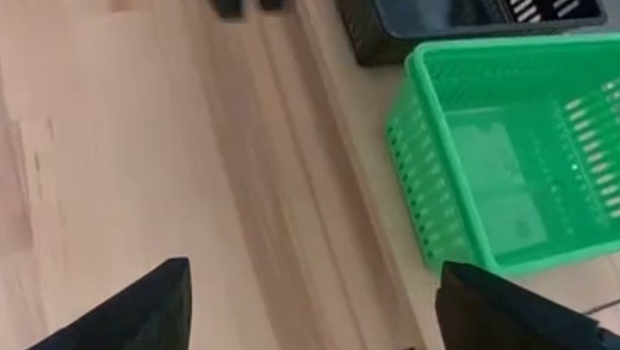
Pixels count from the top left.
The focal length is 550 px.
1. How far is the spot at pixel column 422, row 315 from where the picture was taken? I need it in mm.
287 millimetres
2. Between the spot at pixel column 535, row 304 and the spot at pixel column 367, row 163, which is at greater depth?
The spot at pixel column 367, row 163
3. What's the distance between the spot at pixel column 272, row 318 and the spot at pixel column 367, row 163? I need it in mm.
101 millimetres
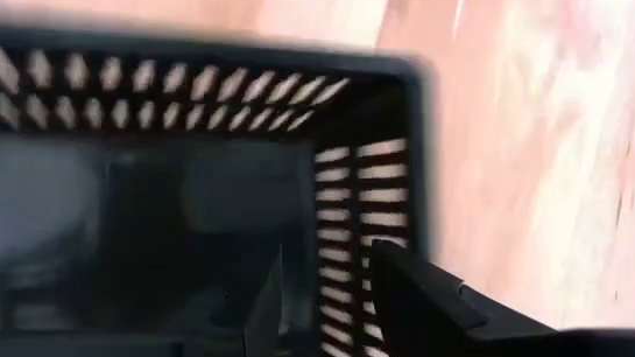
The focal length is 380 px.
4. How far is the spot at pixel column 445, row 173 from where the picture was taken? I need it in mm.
144 millimetres
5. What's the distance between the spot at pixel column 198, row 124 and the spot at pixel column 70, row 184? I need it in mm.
50 millimetres
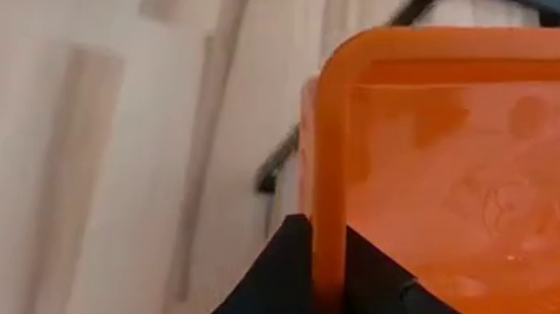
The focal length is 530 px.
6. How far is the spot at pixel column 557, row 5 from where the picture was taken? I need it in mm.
405 millimetres
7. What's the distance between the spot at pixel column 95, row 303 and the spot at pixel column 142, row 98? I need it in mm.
110 millimetres
